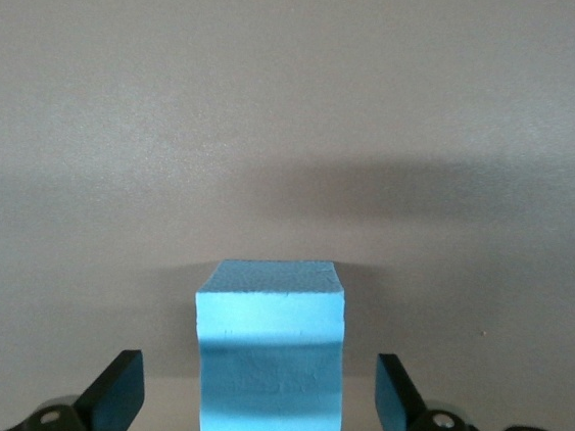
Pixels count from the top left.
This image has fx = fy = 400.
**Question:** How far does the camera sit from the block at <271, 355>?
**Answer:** From the viewpoint of this photo, the block at <271, 355> is 14.5 centimetres away.

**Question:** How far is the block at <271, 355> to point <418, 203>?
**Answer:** The straight-line distance between the block at <271, 355> and point <418, 203> is 10.9 centimetres.

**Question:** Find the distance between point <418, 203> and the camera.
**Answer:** Point <418, 203> lies at roughly 20.2 centimetres from the camera.

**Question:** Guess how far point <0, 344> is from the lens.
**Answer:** From the viewpoint of this photo, point <0, 344> is 21.3 centimetres away.

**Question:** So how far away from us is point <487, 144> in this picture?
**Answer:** The range from the camera to point <487, 144> is 19.9 centimetres.

